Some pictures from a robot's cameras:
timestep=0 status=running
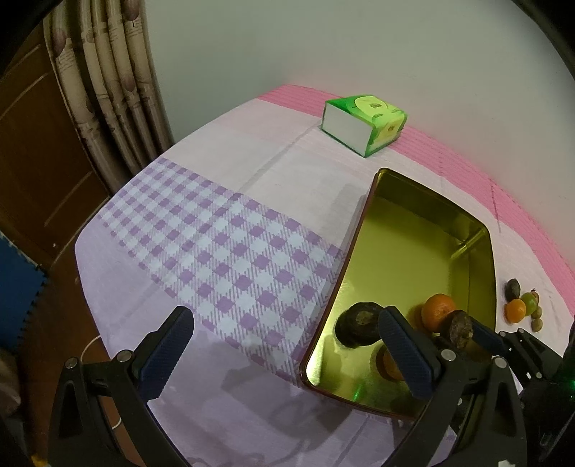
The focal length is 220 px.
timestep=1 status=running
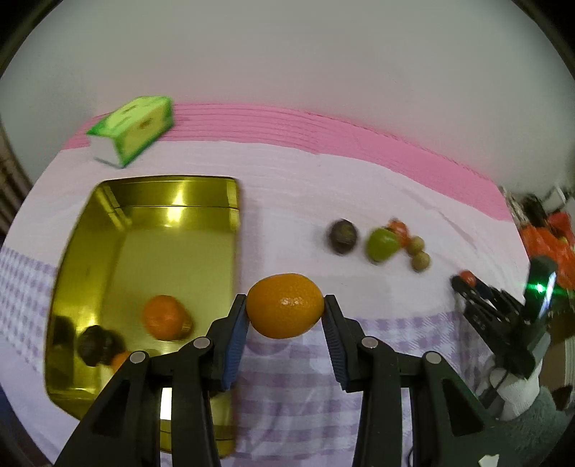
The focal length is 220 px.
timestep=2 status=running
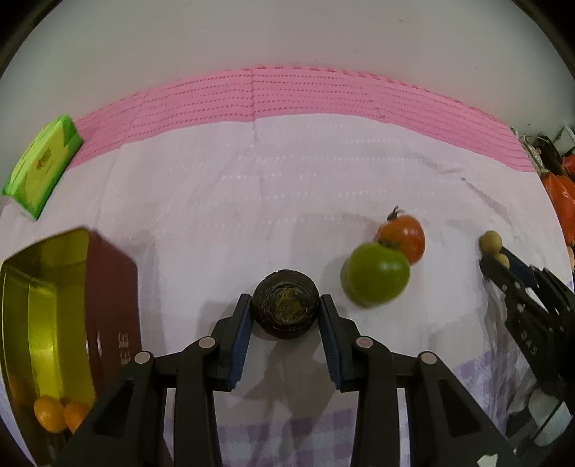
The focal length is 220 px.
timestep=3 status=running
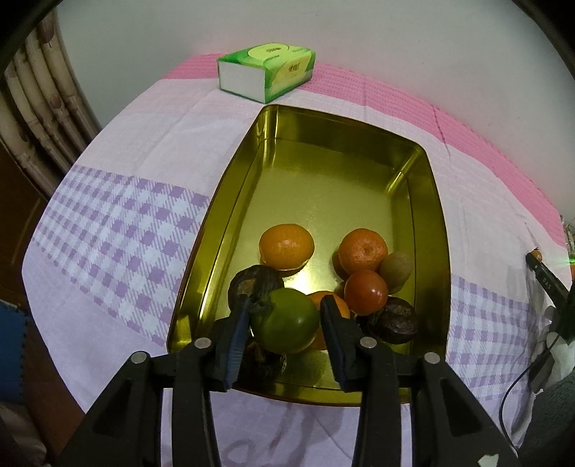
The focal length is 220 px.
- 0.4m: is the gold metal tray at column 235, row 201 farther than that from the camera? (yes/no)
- No.
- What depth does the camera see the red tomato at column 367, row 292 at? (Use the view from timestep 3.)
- The red tomato at column 367, row 292 sits about 0.132m away.
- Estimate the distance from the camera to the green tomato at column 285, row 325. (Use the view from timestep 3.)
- 0.100m from the camera.
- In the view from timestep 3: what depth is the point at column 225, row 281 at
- 0.164m or so.
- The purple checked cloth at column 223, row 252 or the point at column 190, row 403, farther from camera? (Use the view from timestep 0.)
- Probably the purple checked cloth at column 223, row 252.
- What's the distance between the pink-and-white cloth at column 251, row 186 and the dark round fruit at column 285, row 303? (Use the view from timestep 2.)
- Estimated: 0.093m.
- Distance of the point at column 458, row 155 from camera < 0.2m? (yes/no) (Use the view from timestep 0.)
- No.
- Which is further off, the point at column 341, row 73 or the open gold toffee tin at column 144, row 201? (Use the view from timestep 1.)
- The point at column 341, row 73 is the more distant one.
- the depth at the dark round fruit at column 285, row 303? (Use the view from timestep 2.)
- Estimated at 0.105m.
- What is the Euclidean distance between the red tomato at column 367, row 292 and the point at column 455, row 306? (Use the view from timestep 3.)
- Looks like 0.121m.
